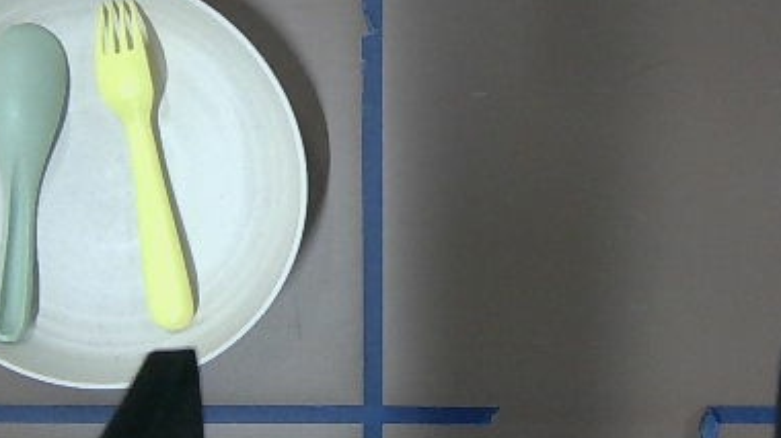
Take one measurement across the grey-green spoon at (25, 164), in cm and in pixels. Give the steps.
Actual size: about 14.8 cm
Opposite edges: (25, 25), (25, 334)
Size in the image = 334 - 25 = 309 px
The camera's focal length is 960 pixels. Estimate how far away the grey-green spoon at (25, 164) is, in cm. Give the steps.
Depth = focal length * actual size / size in the image = 960 * 14.8 / 309 = 46.0 cm
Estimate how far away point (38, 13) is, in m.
0.446
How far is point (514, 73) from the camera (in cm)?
44.9
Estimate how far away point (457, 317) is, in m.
0.472
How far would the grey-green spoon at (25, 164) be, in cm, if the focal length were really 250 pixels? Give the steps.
Depth = focal length * actual size / size in the image = 250 * 14.8 / 309 = 12.0 cm
